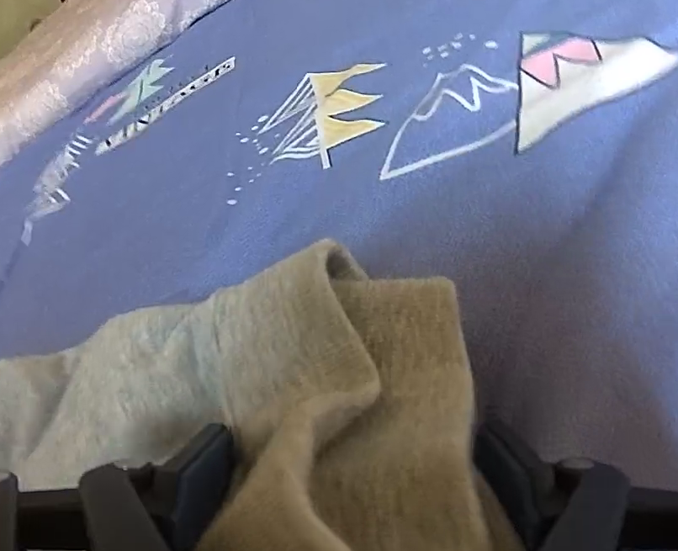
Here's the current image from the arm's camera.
Operator: Depth to the pants at [364, 421], please.
Robot: 12.0 centimeters.
Operator: i need the depth for the spot at [433, 369]
Robot: 12.3 centimeters.
Operator: Determine whether the spot at [558, 275] or the spot at [169, 188] is closer to the camera.
Robot: The spot at [558, 275].
Operator: How much distance lies between the pants at [364, 421] and the spot at [558, 275], point to point?
Robot: 9.3 centimeters.
Operator: What's the distance to the spot at [649, 201] from the camera position?
Robot: 18.1 centimeters.
Operator: So how far away from us is the spot at [554, 81] in this picture?
Robot: 26.1 centimeters.
Operator: Work out which of the spot at [620, 91] and the spot at [27, 521] is closer to the camera.
Robot: The spot at [27, 521].
